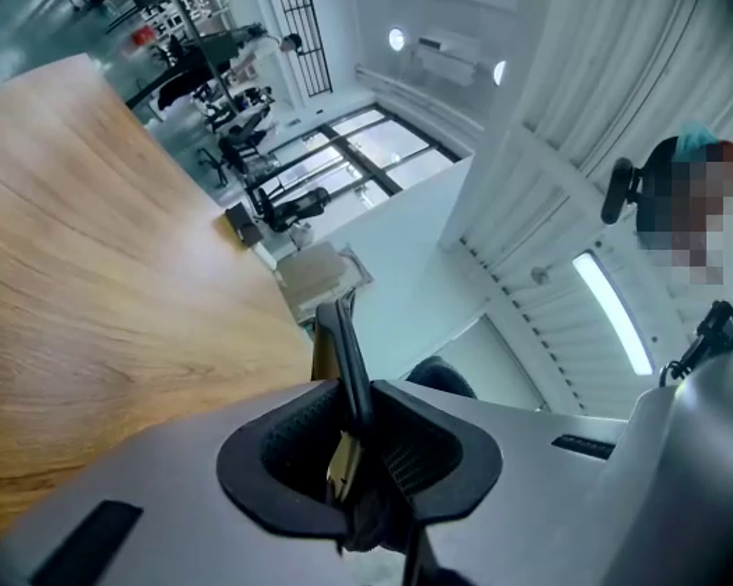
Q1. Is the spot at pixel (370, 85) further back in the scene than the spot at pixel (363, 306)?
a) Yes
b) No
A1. a)

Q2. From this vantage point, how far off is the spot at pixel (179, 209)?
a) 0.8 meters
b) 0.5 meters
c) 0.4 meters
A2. c)

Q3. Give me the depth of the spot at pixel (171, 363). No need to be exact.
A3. 0.2 meters.

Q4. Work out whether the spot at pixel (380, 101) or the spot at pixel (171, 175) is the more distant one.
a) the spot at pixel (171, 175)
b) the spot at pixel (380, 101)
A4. b)

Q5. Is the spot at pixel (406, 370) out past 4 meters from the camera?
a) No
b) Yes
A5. a)

